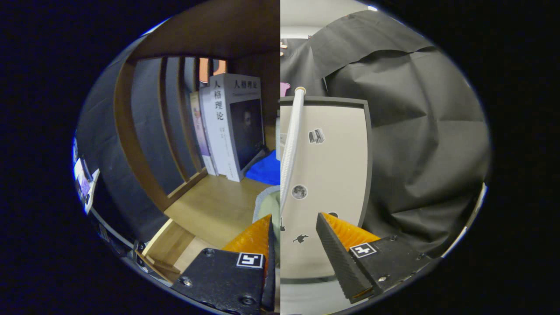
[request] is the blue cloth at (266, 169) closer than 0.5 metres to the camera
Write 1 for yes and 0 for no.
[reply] 1
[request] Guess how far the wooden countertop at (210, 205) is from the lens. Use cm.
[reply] 23.5 centimetres
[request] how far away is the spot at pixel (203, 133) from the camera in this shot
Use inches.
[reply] 10.6 inches
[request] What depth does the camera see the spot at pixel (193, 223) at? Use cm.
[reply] 18.8 centimetres
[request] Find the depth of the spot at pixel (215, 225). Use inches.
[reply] 7.6 inches
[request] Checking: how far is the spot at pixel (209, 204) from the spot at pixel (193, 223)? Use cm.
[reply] 6.0 centimetres
